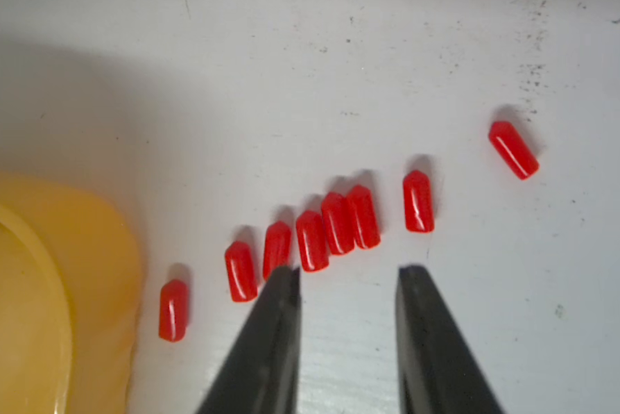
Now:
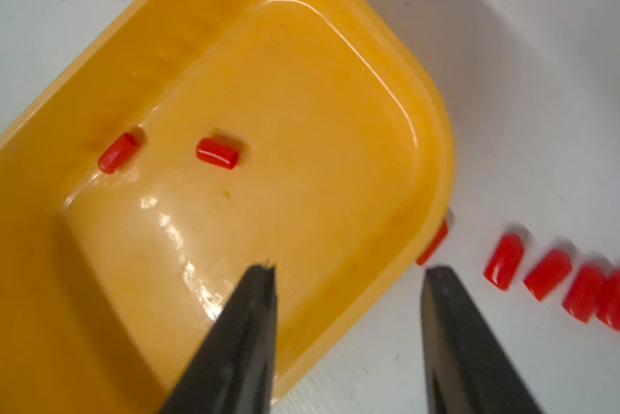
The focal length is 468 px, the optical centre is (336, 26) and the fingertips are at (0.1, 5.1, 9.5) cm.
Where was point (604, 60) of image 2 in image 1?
[219, 30]
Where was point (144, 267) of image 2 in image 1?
out of view
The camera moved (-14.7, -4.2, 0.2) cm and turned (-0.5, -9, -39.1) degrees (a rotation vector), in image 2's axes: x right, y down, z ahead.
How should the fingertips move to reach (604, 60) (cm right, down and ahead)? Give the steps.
Match in image 1: (219, 30)
Lens distortion: small
With the camera's turn undone = (219, 30) rotated by (0.5, 9, 39.1) degrees = (314, -23)
Shift in x = 314 - 604 = -290 px
Pixels from centre = 314 - 336 = -22 px
Depth = (focal length * move right - pixels from centre * move ahead) / shift = (468 * (-14.7) - (-22) * 0.2) / (-290) = (-6879.6 - (-4.4)) / (-290) = -6875.2 / (-290) = 23.7 cm
Right of the camera = (x - centre x) * depth / focal length = (604 - 336) * 23.7 / 468 = 13.6 cm
Down from the camera = (y - centre y) * depth / focal length = (60 - 26) * 23.7 / 468 = 1.7 cm
From the fingertips = (right, down, depth) - fingertips = (13.6, 1.7, 23.7) - (0.1, 5.1, 9.5) = (13.5, -3.4, 14.2) cm
Is that point where the fingertips would close? no
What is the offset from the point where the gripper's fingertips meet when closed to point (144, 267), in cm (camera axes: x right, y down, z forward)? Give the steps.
Match in image 1: out of view, so can't triangulate
Estimated depth ~ 26.0 cm
Right of the camera ~ -10.7 cm
Down from the camera ~ 12.5 cm
From the fingertips = (right, down, depth) - fingertips = (-10.7, 12.5, 26.0) - (0.1, 5.1, 9.5) = (-10.8, 7.4, 16.5) cm
Is that point where the fingertips would close? no
